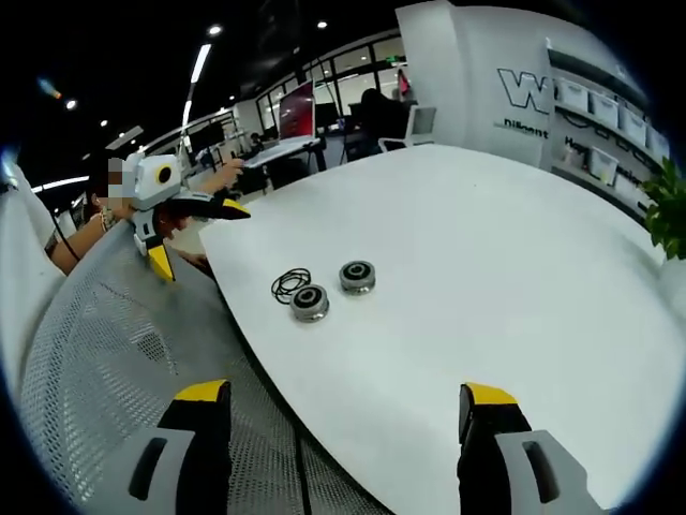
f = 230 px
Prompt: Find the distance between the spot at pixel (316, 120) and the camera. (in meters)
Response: 0.632

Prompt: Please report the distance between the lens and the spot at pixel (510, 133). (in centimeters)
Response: 114.5

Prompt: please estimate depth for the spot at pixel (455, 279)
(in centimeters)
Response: 25.2

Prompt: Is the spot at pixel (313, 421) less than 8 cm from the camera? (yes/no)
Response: no

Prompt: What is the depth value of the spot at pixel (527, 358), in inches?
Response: 6.1

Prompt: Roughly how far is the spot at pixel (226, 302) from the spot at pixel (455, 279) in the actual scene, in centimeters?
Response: 30.3

